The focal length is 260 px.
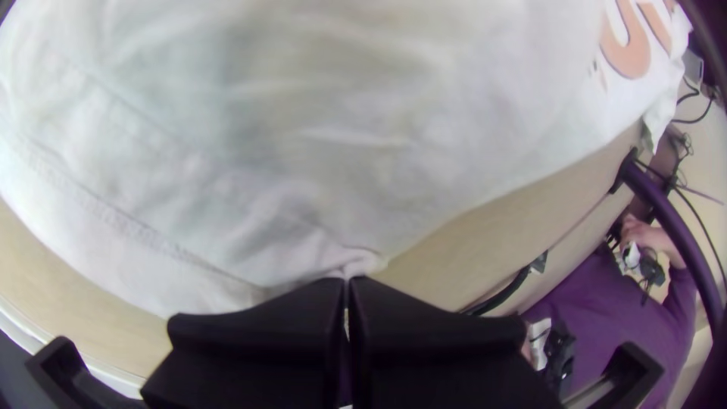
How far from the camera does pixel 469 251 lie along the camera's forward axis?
140mm

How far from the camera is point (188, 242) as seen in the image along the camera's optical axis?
0.084 metres

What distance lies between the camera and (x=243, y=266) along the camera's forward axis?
3.76 inches

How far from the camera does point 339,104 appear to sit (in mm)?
71

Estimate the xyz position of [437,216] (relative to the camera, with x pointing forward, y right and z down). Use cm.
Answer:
(10.7, 3.9, 0.3)

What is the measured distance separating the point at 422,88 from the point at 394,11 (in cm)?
2.6

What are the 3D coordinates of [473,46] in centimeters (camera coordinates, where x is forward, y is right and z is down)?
(6.7, 4.3, -5.4)

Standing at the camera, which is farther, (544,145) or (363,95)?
(544,145)

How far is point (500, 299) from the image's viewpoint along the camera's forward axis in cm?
19.5

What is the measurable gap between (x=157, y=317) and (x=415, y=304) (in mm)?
139

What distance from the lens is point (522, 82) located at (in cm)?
7.8

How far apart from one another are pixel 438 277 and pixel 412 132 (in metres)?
0.104

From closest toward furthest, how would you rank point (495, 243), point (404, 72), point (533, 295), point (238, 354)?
point (238, 354), point (404, 72), point (495, 243), point (533, 295)

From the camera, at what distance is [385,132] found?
8.0 cm

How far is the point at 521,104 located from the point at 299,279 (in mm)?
119

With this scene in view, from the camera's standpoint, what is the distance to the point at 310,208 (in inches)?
3.52

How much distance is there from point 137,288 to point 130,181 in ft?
0.199

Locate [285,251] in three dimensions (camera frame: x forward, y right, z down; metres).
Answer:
(0.098, -0.023, 0.016)

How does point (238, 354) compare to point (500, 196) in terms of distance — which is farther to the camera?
point (500, 196)

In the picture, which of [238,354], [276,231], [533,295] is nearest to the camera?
[238,354]

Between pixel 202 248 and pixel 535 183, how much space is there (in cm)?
16.2

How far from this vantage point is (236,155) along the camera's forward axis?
0.238ft

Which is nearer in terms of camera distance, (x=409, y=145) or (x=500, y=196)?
(x=409, y=145)
